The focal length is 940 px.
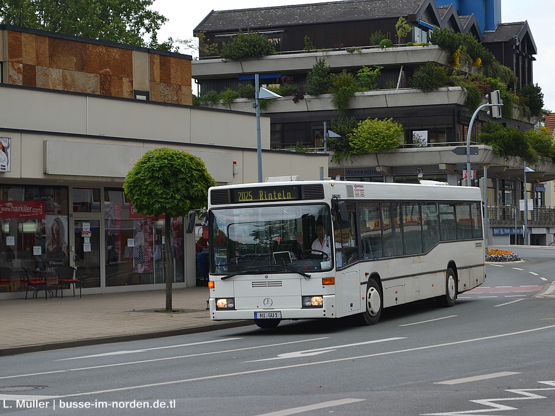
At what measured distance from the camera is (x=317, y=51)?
6429 centimetres

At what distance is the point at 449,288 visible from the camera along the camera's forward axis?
2216cm

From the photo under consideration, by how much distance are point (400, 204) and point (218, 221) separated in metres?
4.38

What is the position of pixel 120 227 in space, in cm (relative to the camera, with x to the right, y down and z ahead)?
(-472, 58, 2830)

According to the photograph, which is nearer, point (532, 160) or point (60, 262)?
point (60, 262)

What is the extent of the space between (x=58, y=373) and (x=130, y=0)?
5410cm

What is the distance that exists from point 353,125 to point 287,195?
4621 cm

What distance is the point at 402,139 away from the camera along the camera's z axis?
6213 cm

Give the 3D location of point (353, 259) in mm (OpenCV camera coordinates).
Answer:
(1386, 945, 17193)

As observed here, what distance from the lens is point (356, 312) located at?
17.2m

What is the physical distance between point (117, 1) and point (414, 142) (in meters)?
21.7

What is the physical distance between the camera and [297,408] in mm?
8546

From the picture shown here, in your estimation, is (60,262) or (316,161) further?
(316,161)

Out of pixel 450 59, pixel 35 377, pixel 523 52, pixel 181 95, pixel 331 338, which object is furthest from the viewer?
pixel 523 52

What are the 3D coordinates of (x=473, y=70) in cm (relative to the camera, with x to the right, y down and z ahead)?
(1353, -951, 6478)

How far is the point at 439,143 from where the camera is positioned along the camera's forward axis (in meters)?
62.0

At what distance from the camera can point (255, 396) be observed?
9.35m

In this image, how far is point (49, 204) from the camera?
2653 cm

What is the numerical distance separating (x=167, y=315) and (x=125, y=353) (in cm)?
626

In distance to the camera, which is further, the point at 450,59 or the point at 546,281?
the point at 450,59

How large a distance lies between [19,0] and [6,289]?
3982cm

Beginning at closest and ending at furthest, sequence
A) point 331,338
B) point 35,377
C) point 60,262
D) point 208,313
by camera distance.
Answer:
1. point 35,377
2. point 331,338
3. point 208,313
4. point 60,262

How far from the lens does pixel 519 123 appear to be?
72051mm
